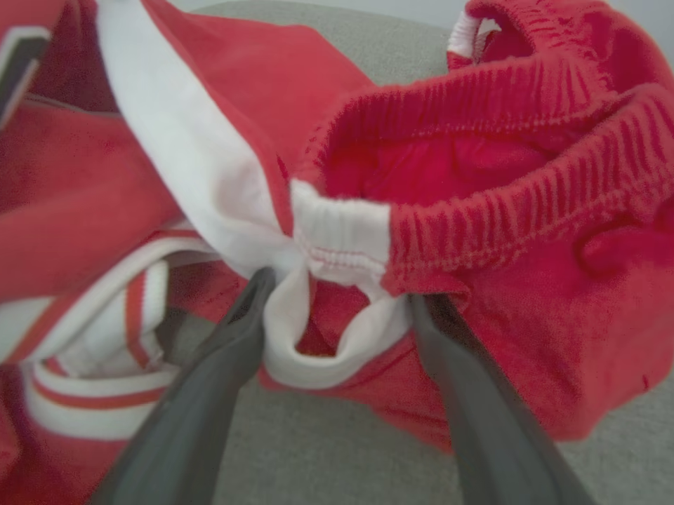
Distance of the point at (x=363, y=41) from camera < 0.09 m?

no

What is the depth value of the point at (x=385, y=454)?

0.095 m

